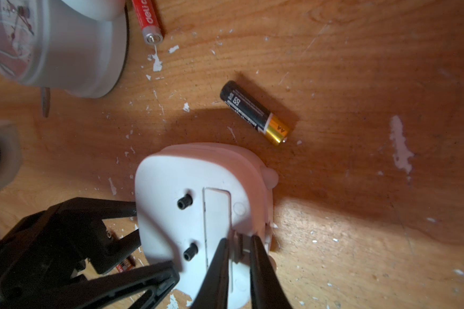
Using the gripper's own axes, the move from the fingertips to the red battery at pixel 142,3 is 2.9 inches to the left, 4.6 inches up and 3.8 inches forward.
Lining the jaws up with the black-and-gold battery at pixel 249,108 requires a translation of 0.2 inches to the right and 2.3 inches up.
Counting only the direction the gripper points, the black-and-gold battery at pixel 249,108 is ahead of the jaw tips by 1.7 inches.
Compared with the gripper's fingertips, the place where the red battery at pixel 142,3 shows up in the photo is higher.
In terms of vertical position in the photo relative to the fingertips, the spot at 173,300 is further down.
